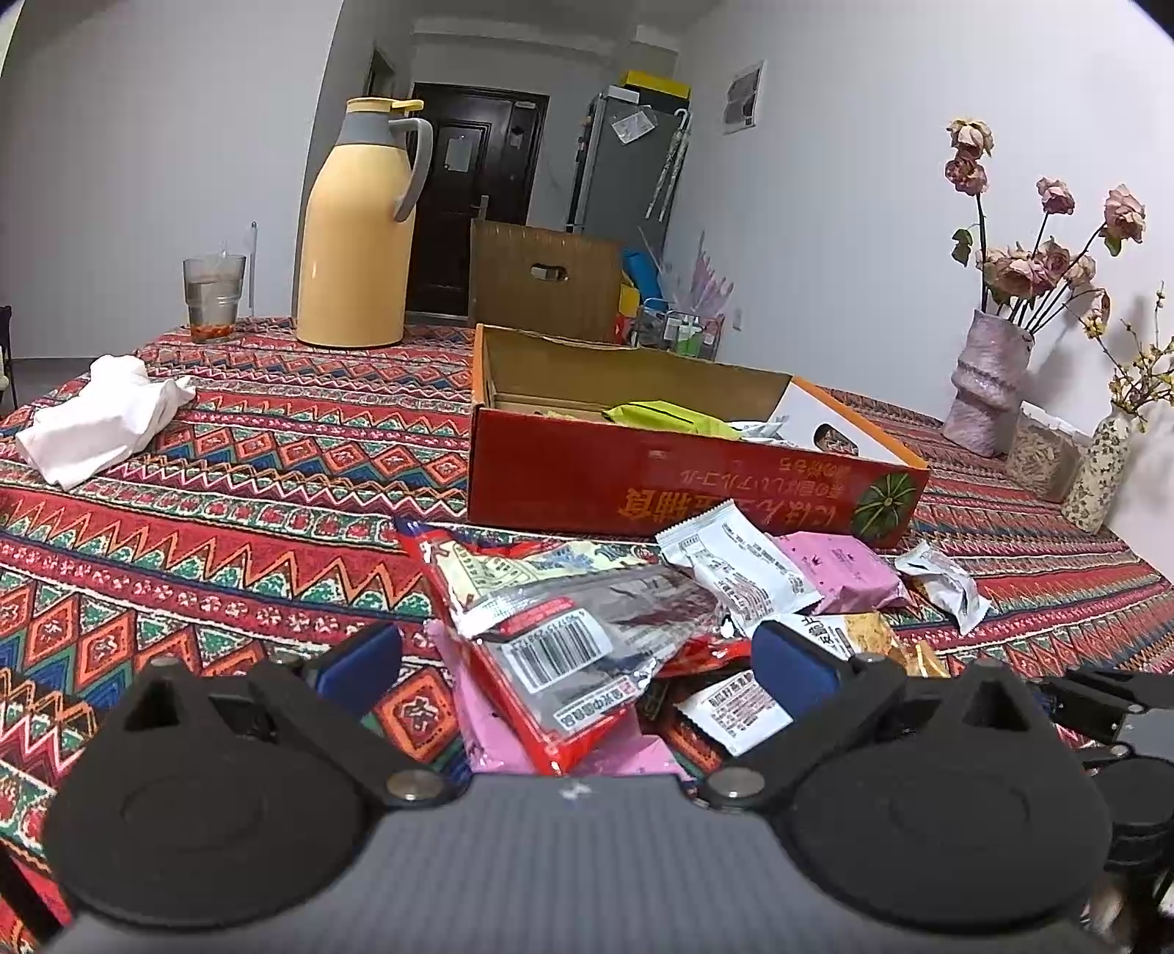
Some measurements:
If the barcode and the yellow thermos jug were slid sideways until both sat on one line of sight from the camera, which would block the view of the other, the barcode or the yellow thermos jug? the barcode
From the camera's viewpoint, would 'go left of the yellow thermos jug' be a good hint for finding the barcode? no
Does moving the barcode a short way to the right in the image take it farther from the yellow thermos jug? yes
A rangefinder aimed at the yellow thermos jug accidentally measured the barcode instead. Is the resulting reading for the yellow thermos jug too high or too low? too low
In a y-up frame laid over the photo, is the y component of the offset vector from the yellow thermos jug toward the barcode positive or negative? negative
